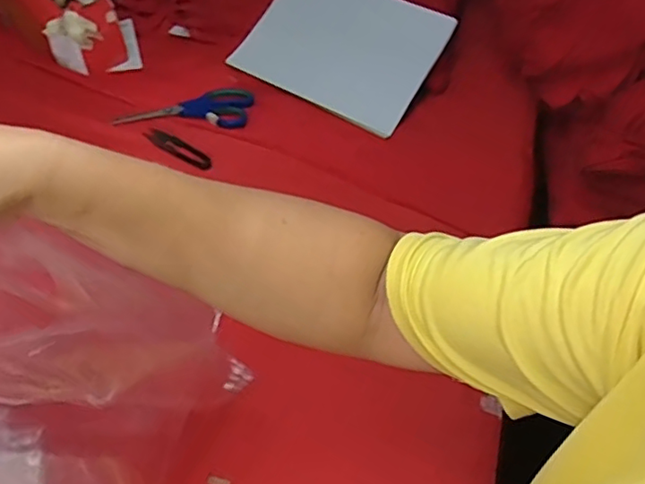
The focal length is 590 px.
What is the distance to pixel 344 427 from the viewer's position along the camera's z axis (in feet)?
1.75

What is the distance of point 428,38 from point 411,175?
0.894ft

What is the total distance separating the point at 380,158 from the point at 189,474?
46.3 cm

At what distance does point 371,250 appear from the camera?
342mm

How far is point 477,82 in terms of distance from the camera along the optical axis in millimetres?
827

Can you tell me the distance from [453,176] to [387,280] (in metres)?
0.45

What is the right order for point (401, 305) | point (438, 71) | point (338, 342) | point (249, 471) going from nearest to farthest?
1. point (401, 305)
2. point (338, 342)
3. point (249, 471)
4. point (438, 71)

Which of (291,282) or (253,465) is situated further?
(253,465)

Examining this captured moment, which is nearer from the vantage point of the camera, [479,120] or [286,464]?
[286,464]

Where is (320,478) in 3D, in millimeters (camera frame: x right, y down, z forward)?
(-2, 202, 505)

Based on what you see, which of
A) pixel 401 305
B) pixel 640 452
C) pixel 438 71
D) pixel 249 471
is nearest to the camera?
pixel 640 452

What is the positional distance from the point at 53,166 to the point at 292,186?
0.47 m

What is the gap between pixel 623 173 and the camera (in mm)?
725

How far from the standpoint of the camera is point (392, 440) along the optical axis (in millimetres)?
532

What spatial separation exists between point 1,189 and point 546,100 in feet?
2.35

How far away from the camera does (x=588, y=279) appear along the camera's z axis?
0.25m

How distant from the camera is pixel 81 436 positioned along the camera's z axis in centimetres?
43.0

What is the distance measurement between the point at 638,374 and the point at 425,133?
1.909 ft

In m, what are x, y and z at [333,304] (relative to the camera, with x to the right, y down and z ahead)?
(0.007, 0.036, 0.346)

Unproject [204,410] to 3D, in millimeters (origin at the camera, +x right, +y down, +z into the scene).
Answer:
(-99, 142, 498)

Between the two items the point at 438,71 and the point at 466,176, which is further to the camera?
the point at 438,71

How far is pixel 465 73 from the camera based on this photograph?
33.08 inches

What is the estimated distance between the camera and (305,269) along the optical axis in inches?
13.22
